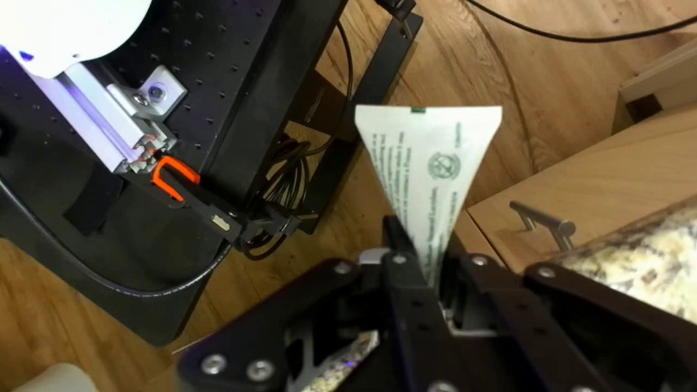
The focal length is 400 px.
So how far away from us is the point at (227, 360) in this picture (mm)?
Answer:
It's 83 millimetres away.
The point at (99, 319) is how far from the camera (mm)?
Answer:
Roughly 1353 millimetres.
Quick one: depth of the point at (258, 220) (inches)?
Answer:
Maybe 15.1 inches.
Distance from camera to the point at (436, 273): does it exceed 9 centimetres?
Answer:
yes
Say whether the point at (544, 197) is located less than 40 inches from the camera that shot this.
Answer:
yes
